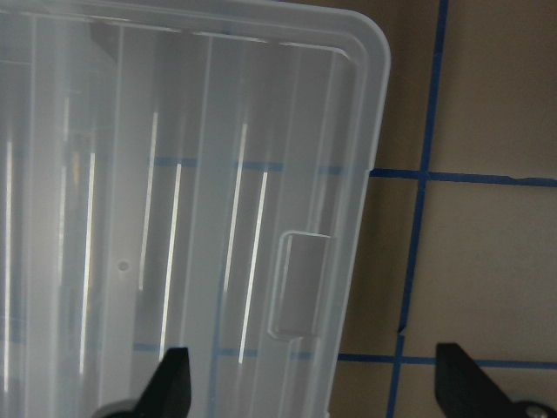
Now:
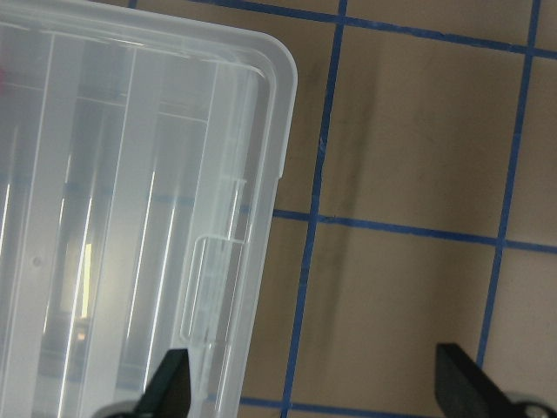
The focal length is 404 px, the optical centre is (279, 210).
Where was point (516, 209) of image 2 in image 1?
[438, 138]
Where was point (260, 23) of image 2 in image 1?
out of view
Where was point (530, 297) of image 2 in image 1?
[457, 230]
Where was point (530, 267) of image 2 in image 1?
[456, 199]
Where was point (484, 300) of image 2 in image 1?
[408, 236]
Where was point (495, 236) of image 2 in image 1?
[417, 169]
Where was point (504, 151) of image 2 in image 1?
[422, 76]
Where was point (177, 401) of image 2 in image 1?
on the gripper
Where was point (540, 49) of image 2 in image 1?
out of view
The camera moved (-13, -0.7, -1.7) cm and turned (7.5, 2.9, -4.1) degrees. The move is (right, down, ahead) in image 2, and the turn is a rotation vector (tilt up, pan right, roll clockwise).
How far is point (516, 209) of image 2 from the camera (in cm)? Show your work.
Match in image 1: (438, 138)
Lens distortion: small
With the camera's turn undone = (438, 138) rotated by (-7.5, -2.9, 4.1) degrees = (416, 203)
Disparity in x = 416 - 516 = -100 px
Pixels from centre = 416 - 279 = 137 px
Depth = (focal length * move right - pixels from centre * move ahead) / disparity = (404 * (-13) - 137 * (-1.7)) / (-100) = (-5252 - (-232.9)) / (-100) = -5019.1 / (-100) = 50.2 cm
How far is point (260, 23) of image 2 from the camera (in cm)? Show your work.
Match in image 1: out of view, so can't triangulate
Depth by eye: about 47.1 cm
